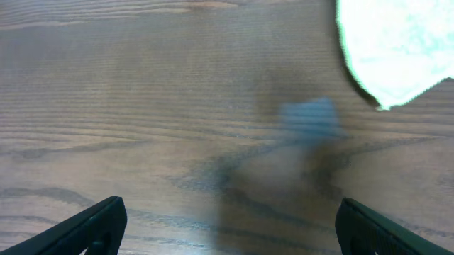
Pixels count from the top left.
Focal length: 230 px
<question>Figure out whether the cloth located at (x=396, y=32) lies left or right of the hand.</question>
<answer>right</answer>
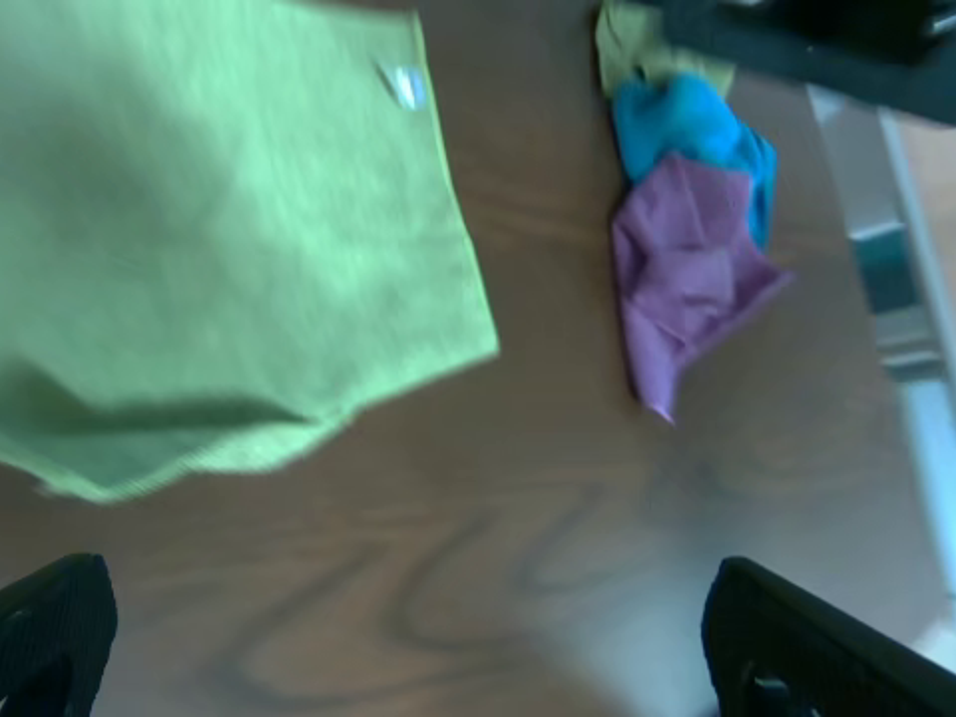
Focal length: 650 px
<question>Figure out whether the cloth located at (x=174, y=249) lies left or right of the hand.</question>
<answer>left</answer>
